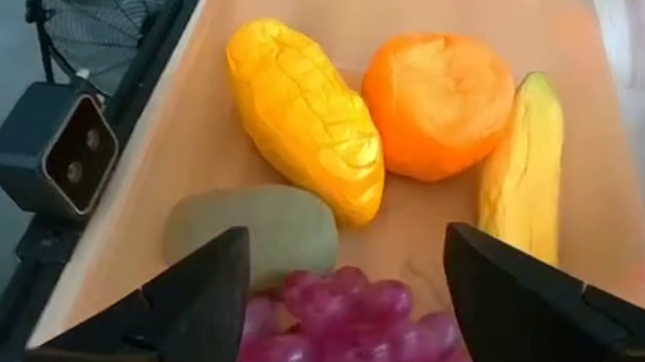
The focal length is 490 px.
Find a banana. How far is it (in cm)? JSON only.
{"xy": [522, 181], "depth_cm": 21.4}
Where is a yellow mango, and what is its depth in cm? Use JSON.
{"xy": [303, 121], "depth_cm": 21.1}
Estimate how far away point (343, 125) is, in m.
0.210
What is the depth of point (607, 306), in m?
0.069
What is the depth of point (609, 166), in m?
0.197
